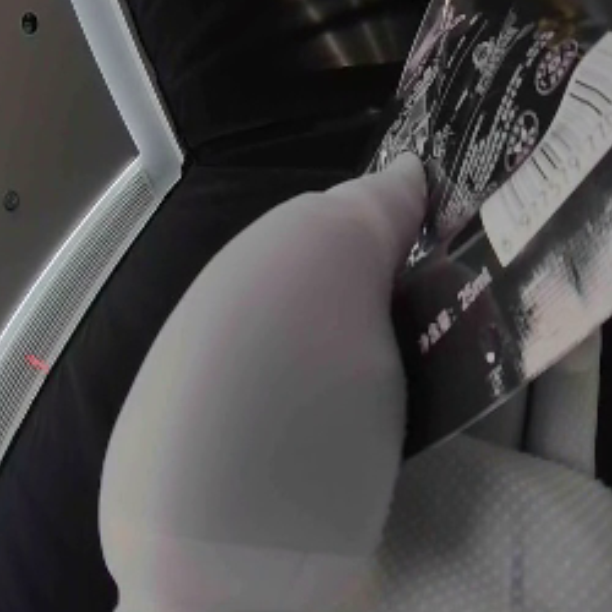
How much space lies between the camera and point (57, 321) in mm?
1098

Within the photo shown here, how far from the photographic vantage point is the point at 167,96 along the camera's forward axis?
1349 mm

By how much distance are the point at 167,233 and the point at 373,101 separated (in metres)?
0.93

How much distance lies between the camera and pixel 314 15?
989mm

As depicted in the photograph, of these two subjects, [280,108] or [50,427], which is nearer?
[50,427]

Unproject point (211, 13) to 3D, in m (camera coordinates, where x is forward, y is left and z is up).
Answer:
(1.052, 0.388, 0.890)

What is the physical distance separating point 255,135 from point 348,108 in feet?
1.43

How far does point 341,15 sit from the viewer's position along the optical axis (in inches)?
38.01

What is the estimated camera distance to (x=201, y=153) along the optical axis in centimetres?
150.8

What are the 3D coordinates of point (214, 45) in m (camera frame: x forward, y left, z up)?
(1.141, 0.390, 0.827)

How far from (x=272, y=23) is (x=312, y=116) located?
13.33 inches

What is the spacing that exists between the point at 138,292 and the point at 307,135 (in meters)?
0.82

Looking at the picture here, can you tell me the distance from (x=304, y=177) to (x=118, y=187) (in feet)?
2.71

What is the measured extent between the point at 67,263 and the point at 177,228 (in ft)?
1.53

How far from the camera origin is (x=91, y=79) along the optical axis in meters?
1.07

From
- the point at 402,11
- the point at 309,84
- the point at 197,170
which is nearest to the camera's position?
the point at 402,11

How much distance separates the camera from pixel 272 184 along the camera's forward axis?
1.23 meters

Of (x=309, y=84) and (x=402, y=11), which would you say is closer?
(x=402, y=11)

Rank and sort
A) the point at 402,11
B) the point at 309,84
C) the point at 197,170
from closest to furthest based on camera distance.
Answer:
the point at 402,11 < the point at 309,84 < the point at 197,170

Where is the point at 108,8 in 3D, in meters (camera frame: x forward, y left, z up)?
(1.003, 0.841, 0.934)

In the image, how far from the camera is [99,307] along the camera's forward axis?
118.6 centimetres

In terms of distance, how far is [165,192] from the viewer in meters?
1.49
